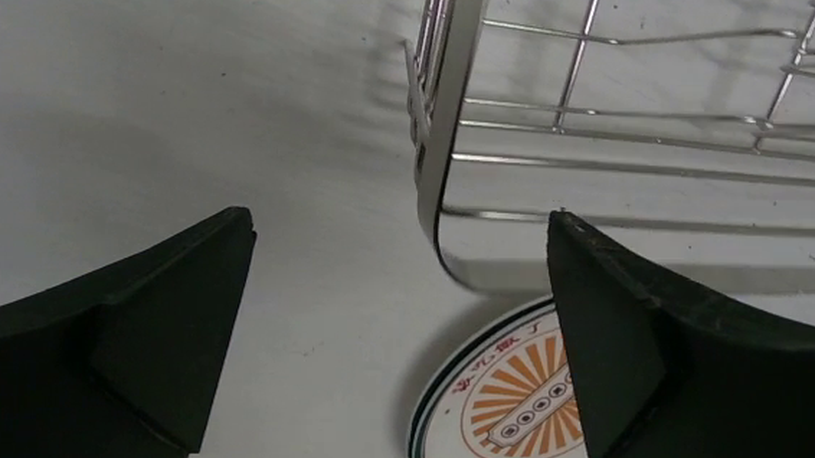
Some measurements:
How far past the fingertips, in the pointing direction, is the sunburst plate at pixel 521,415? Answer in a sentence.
The remaining forward travel before the fingers are even with the sunburst plate at pixel 521,415 is 0.014 m.
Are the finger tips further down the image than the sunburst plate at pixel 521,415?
No.
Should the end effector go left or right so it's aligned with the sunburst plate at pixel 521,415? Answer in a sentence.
From the hand's current position, the sunburst plate at pixel 521,415 is to the right.
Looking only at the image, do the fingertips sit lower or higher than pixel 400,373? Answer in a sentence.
In the image, the fingertips appear higher than pixel 400,373.
